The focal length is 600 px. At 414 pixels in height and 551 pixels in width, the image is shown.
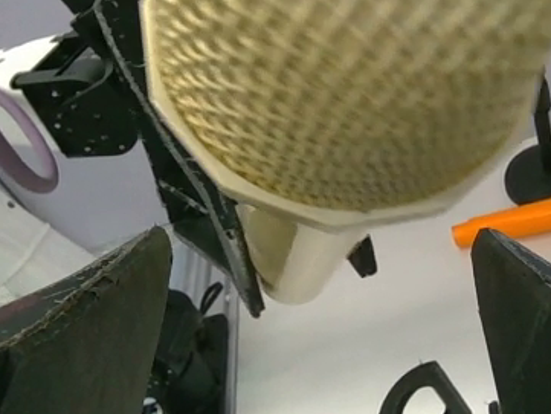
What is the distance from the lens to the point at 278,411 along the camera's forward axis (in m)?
0.622

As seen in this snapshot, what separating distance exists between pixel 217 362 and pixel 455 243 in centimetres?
29.5

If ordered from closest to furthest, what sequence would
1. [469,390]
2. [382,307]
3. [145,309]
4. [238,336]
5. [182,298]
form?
[145,309] < [469,390] < [182,298] < [382,307] < [238,336]

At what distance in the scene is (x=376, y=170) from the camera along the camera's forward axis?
0.195 feet

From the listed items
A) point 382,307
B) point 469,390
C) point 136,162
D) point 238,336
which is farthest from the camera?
point 136,162

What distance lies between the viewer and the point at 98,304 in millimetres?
104

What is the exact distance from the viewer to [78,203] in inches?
35.45

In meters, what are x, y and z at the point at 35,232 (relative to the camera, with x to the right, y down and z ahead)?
(-0.205, 0.021, 0.541)

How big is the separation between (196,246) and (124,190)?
0.674m

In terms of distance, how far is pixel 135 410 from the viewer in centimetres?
12.5

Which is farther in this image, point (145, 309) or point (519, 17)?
point (145, 309)

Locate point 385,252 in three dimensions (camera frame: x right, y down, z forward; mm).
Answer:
(132, 54, 712)

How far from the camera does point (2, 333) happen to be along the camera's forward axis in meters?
0.089

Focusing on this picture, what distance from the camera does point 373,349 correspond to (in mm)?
626

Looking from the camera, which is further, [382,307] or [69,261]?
[382,307]

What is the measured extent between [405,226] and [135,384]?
0.631 meters

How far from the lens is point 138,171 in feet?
2.837

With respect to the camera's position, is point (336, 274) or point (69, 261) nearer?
point (69, 261)

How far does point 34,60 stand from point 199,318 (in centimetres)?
32.8

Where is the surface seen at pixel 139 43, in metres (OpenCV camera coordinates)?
(-0.047, -0.057, 0.210)

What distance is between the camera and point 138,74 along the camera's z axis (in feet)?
0.692

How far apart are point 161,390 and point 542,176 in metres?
0.477

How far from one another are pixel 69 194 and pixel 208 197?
0.740 m
